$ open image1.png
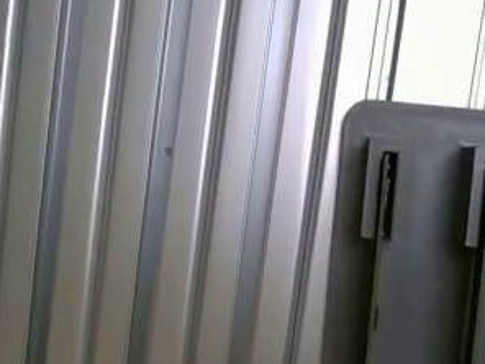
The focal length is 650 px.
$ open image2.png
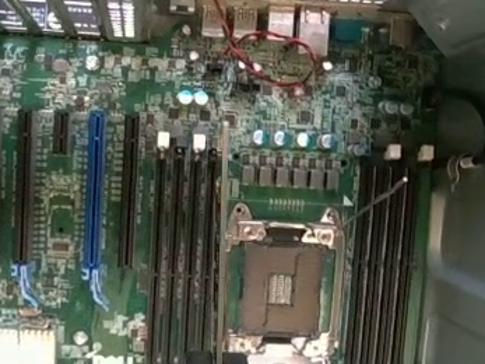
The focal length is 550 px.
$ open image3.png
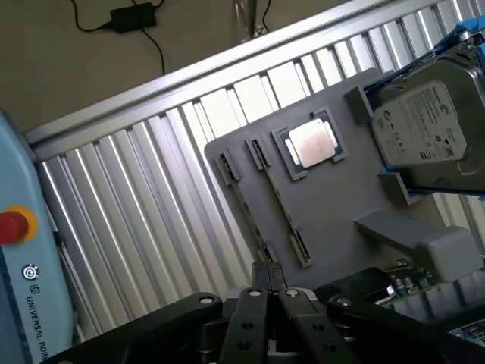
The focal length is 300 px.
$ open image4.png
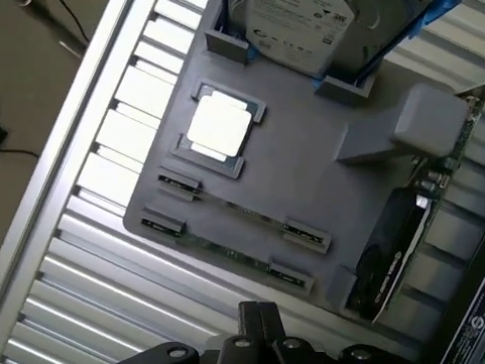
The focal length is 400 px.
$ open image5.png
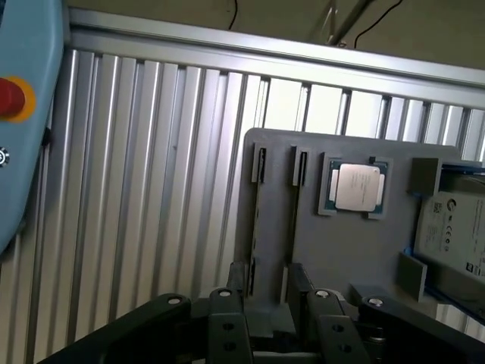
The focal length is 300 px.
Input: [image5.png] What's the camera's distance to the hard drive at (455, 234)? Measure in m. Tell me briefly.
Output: Roughly 0.234 m.
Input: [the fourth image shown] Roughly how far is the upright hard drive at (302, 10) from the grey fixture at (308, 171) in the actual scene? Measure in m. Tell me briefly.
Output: About 0.132 m apart.
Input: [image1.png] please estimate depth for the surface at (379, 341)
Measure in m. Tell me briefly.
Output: It's 0.239 m away.
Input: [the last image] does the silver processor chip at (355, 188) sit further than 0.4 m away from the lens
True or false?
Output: false
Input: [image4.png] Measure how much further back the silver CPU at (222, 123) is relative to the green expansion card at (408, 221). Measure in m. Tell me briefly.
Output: Just about 0.058 m.
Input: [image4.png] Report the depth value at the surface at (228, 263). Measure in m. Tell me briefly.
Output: Somewhere near 0.326 m.
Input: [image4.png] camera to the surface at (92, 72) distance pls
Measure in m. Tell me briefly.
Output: About 0.330 m from the camera.
